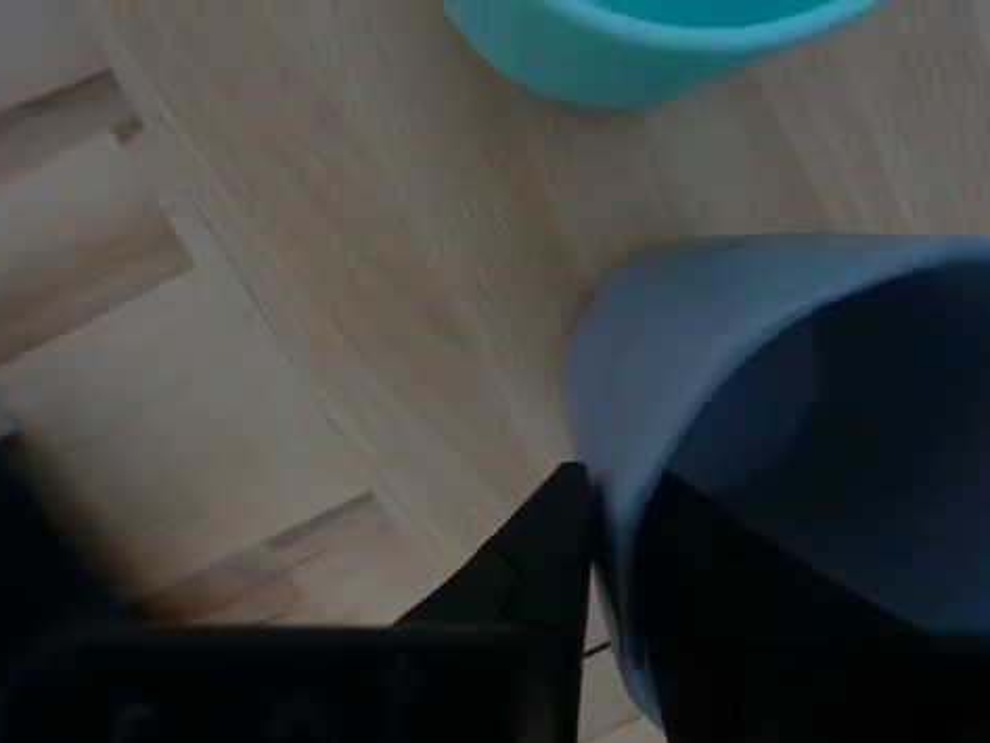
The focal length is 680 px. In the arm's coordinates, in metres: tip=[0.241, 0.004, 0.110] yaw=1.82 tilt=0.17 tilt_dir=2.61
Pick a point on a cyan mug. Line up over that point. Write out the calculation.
Cyan mug: pixel (677, 38)
Going straight down, the gripper lands at: (551, 386)
Error right in the image ≈ 0.003 m
Error up in the image ≈ 0.065 m
Image right, in the arm's axes = (cos(yaw), sin(yaw)) = (cos(1.82), sin(1.82)) = (-0.247, 0.969)
Image up, in the arm's axes = (-sin(yaw), cos(yaw)) = (-0.969, -0.247)
Move = error right × image right + error up × image up = 0.003 × (-0.247, 0.969) + 0.065 × (-0.969, -0.247) = (-0.064, -0.013) m
Target = tip + move = (0.241, 0.004) + (-0.064, -0.013) = (0.177, -0.009) m
Distance to move = √((-0.064)² + (-0.013)²) = 0.065 m
Lined up before the move (within 0.02 m)? 0.065 ≥ 0.02, so no
